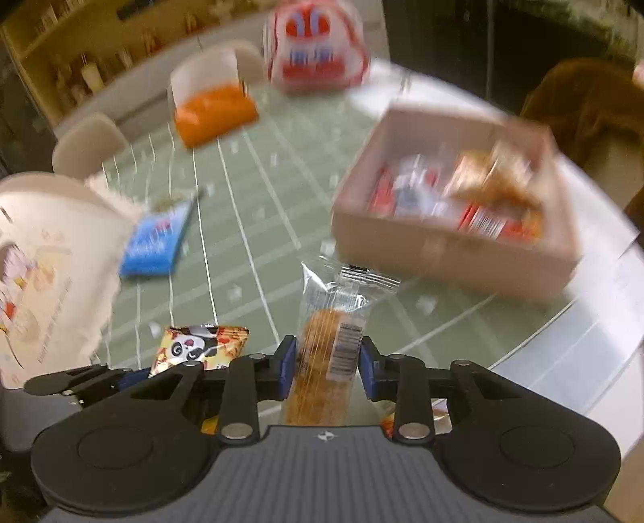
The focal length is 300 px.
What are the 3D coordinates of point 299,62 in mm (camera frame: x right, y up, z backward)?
(-52, 405, -479)

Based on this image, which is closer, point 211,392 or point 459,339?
point 211,392

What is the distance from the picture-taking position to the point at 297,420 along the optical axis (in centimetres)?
11.5

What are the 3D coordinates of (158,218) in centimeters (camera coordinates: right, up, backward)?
(-23.2, 7.3, -36.4)

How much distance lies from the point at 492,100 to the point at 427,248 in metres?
2.482

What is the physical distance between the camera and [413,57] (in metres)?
2.064

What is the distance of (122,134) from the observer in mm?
1060

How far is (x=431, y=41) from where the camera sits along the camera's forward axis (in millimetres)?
1783

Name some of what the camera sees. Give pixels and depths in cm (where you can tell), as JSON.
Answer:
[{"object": "pink box", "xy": [442, 250], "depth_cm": 20.4}, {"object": "cream bag", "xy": [44, 265]}, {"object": "clear-wrapped golden biscuit bar", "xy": [328, 346]}]

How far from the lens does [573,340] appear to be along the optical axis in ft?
0.625

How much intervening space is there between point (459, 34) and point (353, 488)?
250.9 cm

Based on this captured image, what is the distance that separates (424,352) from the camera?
8.66 inches

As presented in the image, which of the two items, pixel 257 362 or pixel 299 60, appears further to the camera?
pixel 299 60

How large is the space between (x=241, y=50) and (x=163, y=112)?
0.528 m

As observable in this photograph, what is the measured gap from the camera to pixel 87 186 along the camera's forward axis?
21.20 inches

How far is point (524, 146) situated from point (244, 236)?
1.150ft

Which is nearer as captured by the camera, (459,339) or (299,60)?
(459,339)

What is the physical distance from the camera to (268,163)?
41.3 centimetres
